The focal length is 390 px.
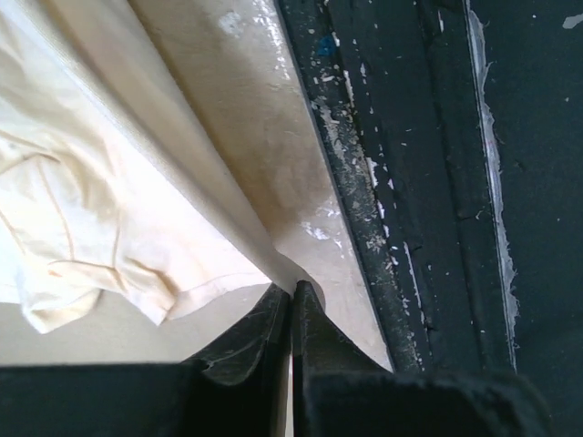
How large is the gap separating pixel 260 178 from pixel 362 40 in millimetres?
90

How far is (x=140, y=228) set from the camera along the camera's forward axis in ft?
0.819

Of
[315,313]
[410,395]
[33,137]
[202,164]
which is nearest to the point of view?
[410,395]

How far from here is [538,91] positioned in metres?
0.178

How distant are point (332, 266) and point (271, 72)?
0.389 ft

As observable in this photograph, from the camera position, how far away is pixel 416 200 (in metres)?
0.215

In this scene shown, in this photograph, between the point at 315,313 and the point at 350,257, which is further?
the point at 350,257

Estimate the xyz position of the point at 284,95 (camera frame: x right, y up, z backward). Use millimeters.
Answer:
(-3, 64, -204)

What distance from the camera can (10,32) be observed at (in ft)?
0.681

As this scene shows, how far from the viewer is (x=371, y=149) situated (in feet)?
0.677

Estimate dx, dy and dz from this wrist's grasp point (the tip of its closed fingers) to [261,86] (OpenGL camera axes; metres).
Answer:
(-0.016, 0.093, -0.055)

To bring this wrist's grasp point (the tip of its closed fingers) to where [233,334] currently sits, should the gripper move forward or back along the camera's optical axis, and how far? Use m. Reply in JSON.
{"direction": "back", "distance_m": 0.057}

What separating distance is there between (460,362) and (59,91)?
0.967ft

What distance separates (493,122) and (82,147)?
222mm

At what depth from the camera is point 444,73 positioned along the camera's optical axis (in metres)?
0.184

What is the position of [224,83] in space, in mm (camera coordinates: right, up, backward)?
(-34, 70, -205)

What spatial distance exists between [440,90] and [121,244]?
20.9 cm

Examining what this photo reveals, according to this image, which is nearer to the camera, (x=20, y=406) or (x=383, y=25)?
(x=20, y=406)

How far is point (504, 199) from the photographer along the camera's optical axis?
20.3 cm

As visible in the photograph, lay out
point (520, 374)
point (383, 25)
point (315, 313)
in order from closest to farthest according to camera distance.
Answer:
point (315, 313), point (383, 25), point (520, 374)

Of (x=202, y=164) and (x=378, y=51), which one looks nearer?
(x=378, y=51)

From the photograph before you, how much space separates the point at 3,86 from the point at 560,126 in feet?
0.954

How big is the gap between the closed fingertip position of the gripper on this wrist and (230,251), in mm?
109

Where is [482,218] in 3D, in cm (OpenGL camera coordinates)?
(10.6, 0.0, -21.2)

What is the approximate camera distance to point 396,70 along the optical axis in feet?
0.615

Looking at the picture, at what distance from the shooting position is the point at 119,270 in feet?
0.872

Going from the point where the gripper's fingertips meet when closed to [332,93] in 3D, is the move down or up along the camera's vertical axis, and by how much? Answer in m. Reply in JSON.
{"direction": "up", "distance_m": 0.089}
